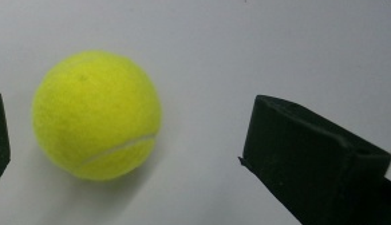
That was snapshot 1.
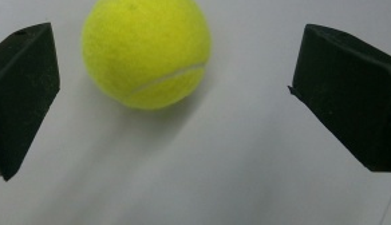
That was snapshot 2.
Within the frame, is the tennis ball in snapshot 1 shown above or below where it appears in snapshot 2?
below

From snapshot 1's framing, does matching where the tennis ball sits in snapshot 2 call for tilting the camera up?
no

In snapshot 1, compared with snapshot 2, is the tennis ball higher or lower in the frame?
lower

